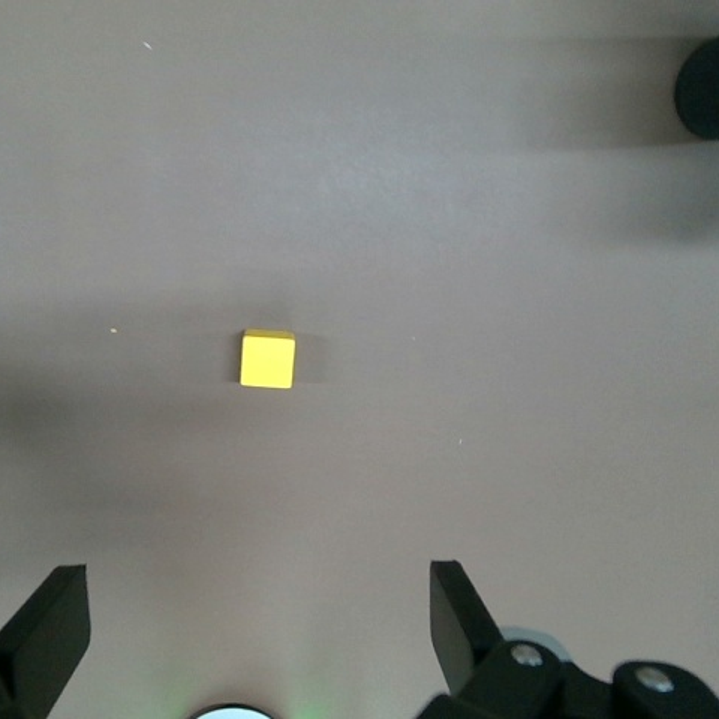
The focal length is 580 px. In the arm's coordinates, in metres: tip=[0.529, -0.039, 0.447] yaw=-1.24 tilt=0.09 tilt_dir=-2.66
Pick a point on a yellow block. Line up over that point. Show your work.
Yellow block: pixel (267, 348)
Going straight down, the gripper lands at: (277, 339)
Error right in the image: about -0.010 m
Error up in the image: about -0.007 m
Image right, in the arm's axes = (cos(yaw), sin(yaw)) = (cos(-1.24), sin(-1.24)) = (0.325, -0.946)
Image up, in the arm's axes = (-sin(yaw), cos(yaw)) = (0.946, 0.325)
Move = error right * image right + error up * image up = -0.010 * (0.325, -0.946) + (-0.007) * (0.946, 0.325) = (-0.010, 0.007) m
Target = tip + move = (0.529, -0.039) + (-0.010, 0.007) = (0.519, -0.032) m
Length of the move = sqrt((-0.010)^2 + 0.007^2) = 0.012 m
Already lined up (within 0.02 m)? 0.012 < 0.02, so yes
